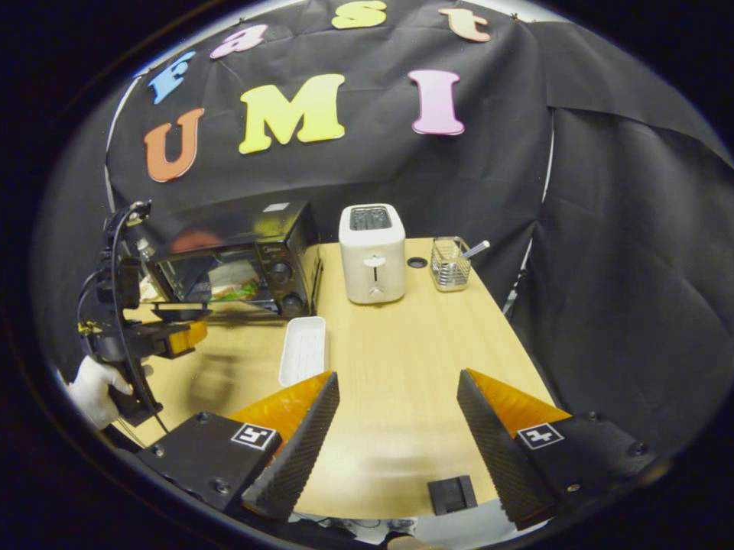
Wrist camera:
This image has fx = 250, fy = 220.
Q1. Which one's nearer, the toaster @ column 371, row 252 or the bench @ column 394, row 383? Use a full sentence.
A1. In this photo, of the toaster @ column 371, row 252 and the bench @ column 394, row 383, the one closer to the camera is the bench.

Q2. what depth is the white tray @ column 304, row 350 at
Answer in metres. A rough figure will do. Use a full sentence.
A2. Measured from the camera, the white tray @ column 304, row 350 is 0.40 metres away.

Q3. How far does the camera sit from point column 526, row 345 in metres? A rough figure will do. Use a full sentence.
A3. The distance between the lens and point column 526, row 345 is 0.88 metres.

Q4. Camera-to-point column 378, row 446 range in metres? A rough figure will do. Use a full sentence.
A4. The distance from the camera to point column 378, row 446 is 0.25 metres.

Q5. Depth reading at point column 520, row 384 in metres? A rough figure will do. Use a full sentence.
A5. Along the camera's viewing axis, point column 520, row 384 is 0.30 metres out.

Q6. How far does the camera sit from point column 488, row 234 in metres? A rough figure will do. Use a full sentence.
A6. The camera sees point column 488, row 234 at a depth of 0.81 metres.

